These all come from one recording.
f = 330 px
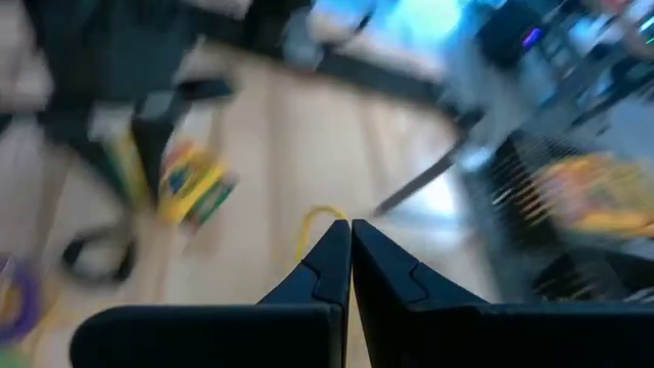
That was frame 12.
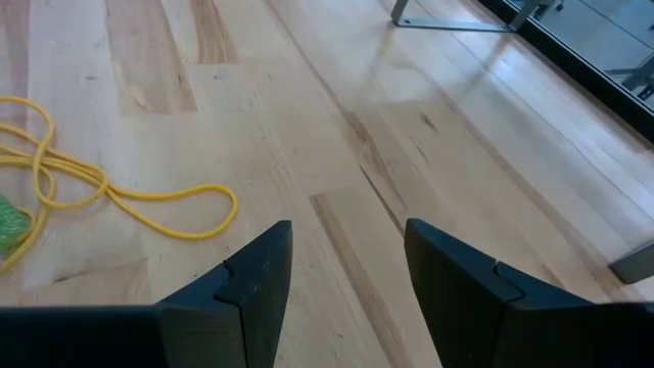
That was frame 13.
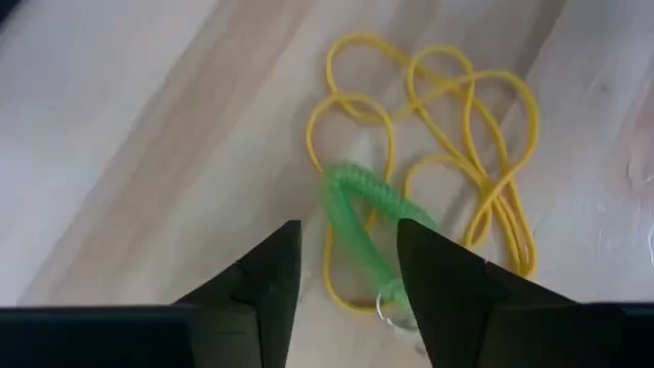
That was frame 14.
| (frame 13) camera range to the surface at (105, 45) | 0.226 m |
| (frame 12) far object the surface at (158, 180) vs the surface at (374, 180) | the surface at (374, 180) |
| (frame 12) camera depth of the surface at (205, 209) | 0.317 m |
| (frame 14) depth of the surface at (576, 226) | 0.130 m |
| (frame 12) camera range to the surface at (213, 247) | 0.303 m |
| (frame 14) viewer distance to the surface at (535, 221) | 0.130 m |
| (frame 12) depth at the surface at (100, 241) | 0.265 m |
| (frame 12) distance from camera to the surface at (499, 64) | 2.956 m |
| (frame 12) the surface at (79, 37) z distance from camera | 0.189 m |
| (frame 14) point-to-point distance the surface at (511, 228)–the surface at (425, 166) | 0.041 m |
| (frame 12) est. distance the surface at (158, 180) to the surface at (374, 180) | 0.262 m |
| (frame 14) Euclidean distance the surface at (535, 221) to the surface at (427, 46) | 0.082 m |
